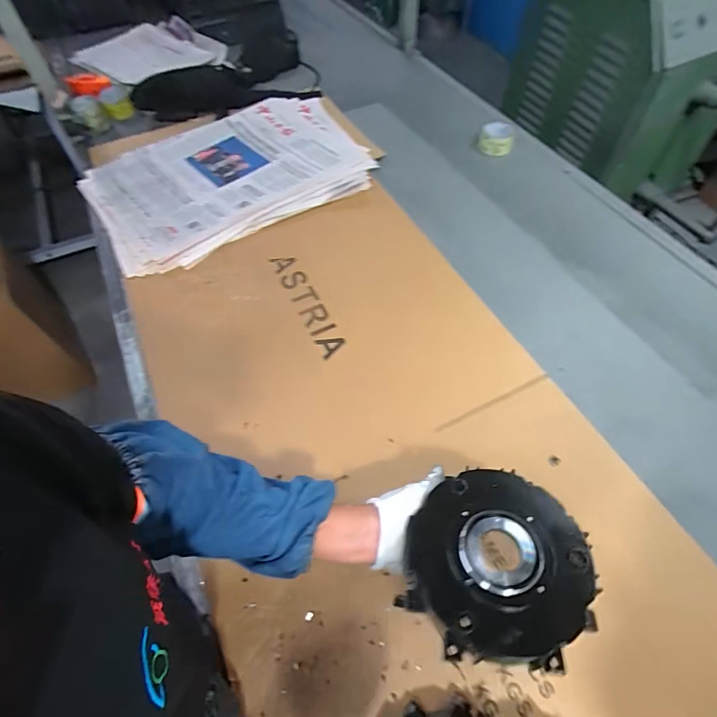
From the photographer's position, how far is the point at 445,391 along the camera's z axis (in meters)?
0.677

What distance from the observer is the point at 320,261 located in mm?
823

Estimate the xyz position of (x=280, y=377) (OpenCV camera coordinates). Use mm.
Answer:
(-130, 31, 694)

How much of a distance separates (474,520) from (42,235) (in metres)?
2.433

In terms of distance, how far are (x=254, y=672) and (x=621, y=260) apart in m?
0.884

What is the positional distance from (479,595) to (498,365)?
0.400m

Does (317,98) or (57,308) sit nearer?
(317,98)

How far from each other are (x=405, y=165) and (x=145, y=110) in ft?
2.242

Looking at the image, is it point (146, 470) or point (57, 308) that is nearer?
point (146, 470)

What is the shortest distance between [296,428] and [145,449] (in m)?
0.317

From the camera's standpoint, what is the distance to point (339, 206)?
2.973 feet

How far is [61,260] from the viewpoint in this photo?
5.382ft

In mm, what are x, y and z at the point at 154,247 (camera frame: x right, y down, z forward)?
(-404, -220, 819)

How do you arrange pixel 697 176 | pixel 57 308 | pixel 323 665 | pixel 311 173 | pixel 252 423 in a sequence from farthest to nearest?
pixel 697 176 → pixel 57 308 → pixel 311 173 → pixel 252 423 → pixel 323 665

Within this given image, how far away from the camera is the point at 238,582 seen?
52.4 cm

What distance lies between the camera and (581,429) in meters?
0.622

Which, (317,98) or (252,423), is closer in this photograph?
(252,423)

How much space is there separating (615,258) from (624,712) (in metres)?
0.700

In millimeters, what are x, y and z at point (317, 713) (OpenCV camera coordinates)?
(-45, 393, 458)

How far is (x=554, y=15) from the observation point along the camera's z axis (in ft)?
3.420

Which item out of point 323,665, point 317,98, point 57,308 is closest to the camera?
point 323,665

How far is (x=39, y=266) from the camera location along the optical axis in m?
1.628

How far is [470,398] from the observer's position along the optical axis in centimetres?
66.6
